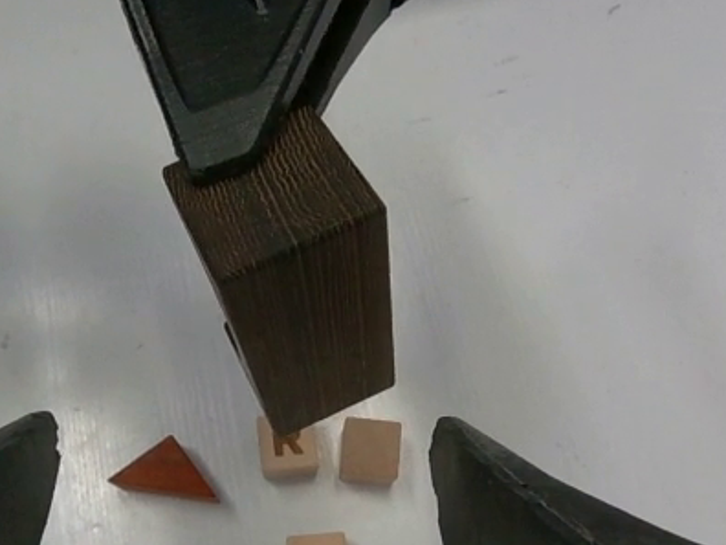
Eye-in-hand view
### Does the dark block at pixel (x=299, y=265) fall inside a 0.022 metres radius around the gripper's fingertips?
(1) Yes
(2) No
2

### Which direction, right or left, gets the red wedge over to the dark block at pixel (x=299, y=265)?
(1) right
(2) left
1

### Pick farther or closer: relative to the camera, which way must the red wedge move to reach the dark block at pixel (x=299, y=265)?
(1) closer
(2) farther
1

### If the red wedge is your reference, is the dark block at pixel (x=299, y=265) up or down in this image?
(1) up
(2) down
1

